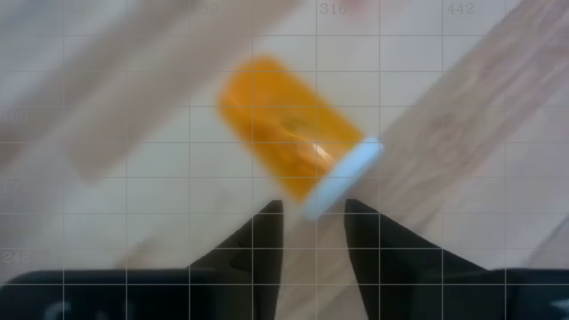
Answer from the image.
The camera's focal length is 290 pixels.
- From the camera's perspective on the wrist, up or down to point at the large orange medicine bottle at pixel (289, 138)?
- Up.
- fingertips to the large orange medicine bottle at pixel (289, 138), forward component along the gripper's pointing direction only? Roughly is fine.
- About 13 mm.
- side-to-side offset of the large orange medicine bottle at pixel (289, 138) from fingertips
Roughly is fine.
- 9 mm to the left.
